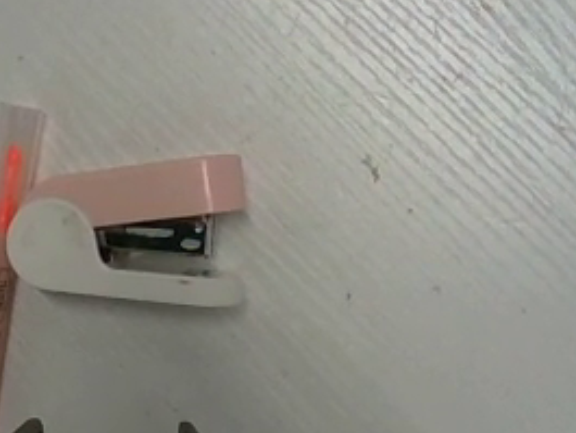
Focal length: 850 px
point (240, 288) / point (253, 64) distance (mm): 65
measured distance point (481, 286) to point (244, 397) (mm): 75
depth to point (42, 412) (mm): 259
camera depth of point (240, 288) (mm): 239
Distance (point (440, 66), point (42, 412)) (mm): 156
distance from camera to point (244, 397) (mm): 257
